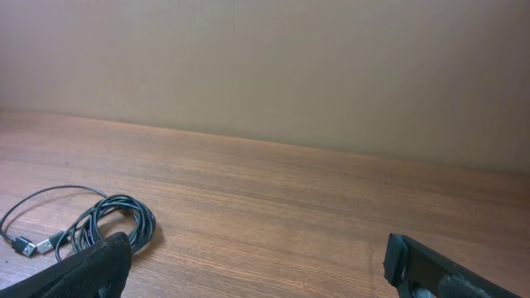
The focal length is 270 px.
| depth at the plug at (22, 245) (centimeters) | 31.5 |
| the plug at (22, 245) left-right relation to gripper | left |
